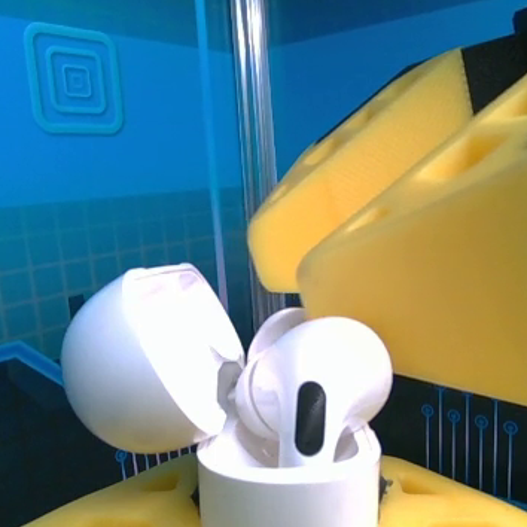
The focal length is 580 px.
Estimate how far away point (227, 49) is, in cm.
82.4
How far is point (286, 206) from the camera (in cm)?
11.8
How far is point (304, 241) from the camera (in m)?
0.121
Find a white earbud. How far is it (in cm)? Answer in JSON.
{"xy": [317, 384], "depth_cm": 6.6}
